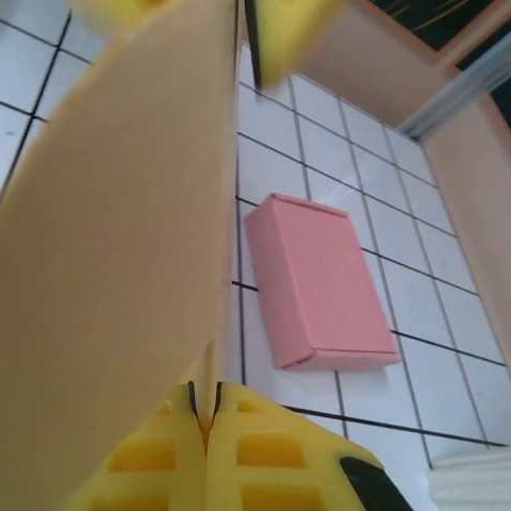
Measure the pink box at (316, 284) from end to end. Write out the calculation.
Physical size ≈ 15.8 cm
Endpoints: (294, 198), (339, 370)
Apparent size = √((339 - 294)² + (370 - 198)²) = 178 px
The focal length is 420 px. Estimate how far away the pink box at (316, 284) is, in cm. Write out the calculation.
Depth = focal length · physical size / apparent size = 420 · 15.8 / 178 = 37.3 cm
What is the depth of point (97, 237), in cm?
5.2
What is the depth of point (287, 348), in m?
0.331
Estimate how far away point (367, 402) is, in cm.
37.5
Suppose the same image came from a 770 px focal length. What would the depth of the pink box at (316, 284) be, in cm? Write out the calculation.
Depth = focal length · physical size / apparent size = 770 · 15.8 / 178 = 68.3 cm
